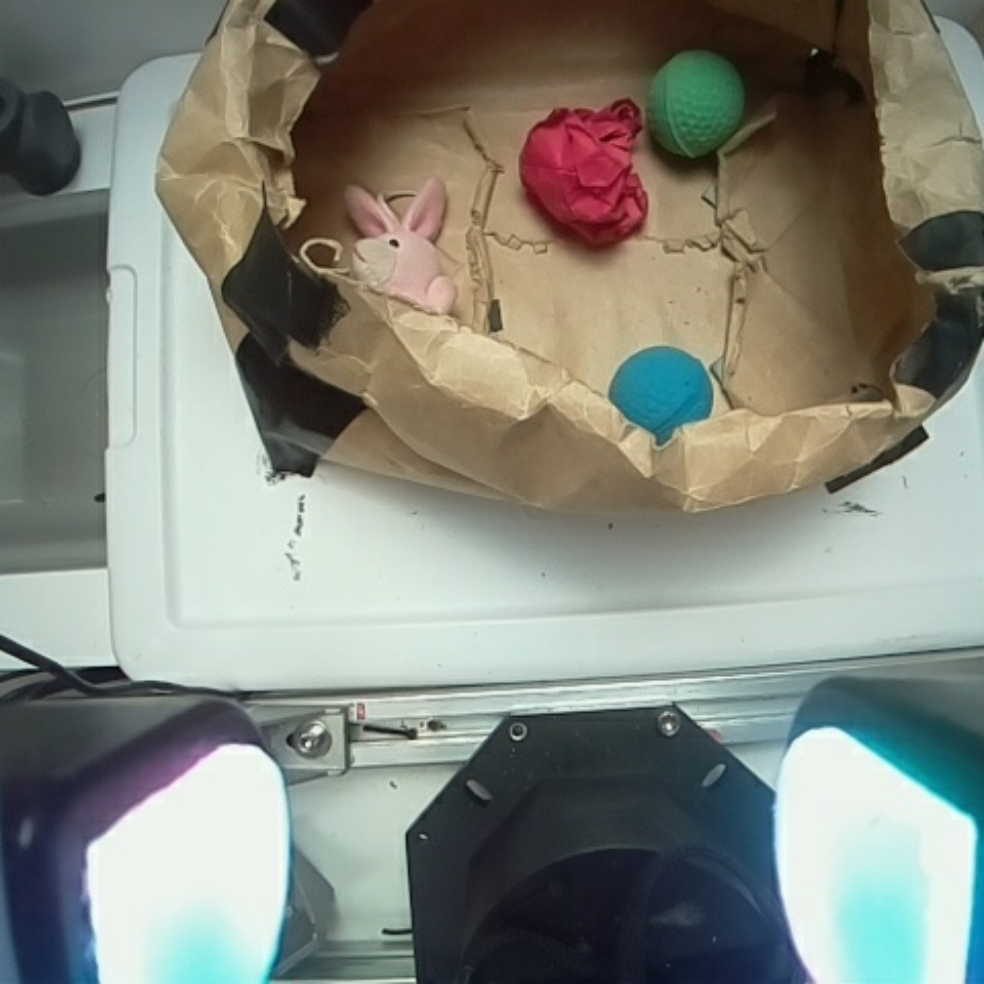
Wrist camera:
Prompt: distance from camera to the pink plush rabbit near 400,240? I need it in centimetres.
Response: 27.2cm

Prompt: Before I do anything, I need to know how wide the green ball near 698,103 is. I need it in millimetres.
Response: 43mm

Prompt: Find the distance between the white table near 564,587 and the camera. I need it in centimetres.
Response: 29.3cm

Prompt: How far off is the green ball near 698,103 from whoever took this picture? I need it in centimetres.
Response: 27.0cm

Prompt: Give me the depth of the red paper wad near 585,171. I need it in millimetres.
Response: 261mm

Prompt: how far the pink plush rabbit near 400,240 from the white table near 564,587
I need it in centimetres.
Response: 15.9cm

